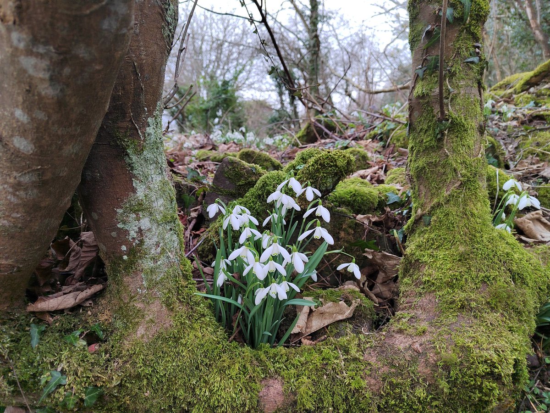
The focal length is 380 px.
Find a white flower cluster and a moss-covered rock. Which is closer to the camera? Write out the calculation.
White flower cluster: pixel (514, 204), depth ≈ 59.4 cm
Moss-covered rock: pixel (233, 180), depth ≈ 70.4 cm
Compare the depths: 59.4 < 70.4
Answer: white flower cluster
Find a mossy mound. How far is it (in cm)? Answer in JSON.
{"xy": [361, 195], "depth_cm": 70.4}
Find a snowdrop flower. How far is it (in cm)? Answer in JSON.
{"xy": [318, 234], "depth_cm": 46.3}
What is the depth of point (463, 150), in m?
0.57
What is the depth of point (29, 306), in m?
0.43
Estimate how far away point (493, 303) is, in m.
0.48
